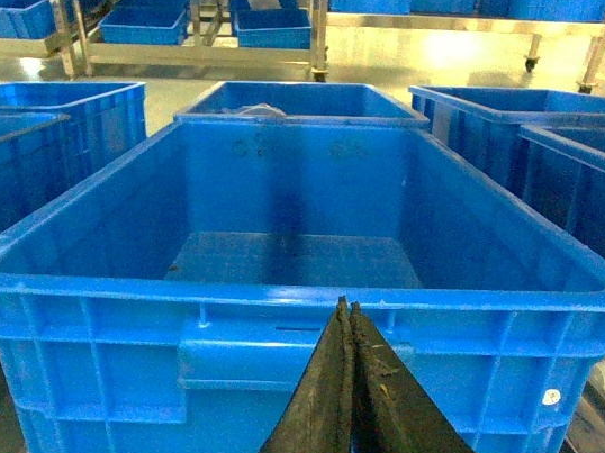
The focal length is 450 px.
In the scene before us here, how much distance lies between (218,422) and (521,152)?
1.839 ft

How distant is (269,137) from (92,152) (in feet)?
1.101

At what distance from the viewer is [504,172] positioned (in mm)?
644

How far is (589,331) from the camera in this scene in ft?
0.682

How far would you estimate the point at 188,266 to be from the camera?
1.784ft

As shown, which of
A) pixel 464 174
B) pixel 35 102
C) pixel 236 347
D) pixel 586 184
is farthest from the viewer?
pixel 35 102

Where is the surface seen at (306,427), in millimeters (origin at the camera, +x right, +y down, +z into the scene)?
(1, 29, 66)

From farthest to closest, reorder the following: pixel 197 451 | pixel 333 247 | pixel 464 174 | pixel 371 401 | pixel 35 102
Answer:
pixel 35 102, pixel 333 247, pixel 464 174, pixel 197 451, pixel 371 401

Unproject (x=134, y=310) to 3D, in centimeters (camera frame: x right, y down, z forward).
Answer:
(-7.5, 3.8, 19.9)

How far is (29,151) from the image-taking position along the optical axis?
0.513 m

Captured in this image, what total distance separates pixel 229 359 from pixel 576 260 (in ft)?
0.611

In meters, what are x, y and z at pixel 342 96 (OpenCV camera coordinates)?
(0.090, -0.296, 1.022)

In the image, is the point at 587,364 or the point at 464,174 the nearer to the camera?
the point at 587,364

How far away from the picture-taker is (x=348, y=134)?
58.0 cm

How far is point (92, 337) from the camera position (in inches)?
7.95

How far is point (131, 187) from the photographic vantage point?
1.288ft

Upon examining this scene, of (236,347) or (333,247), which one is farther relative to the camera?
(333,247)

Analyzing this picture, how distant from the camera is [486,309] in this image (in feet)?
0.635

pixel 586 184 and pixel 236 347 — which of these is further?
pixel 586 184

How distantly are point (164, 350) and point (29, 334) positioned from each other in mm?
62

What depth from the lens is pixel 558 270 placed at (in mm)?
255

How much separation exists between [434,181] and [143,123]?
2.387 feet

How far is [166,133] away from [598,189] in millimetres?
463
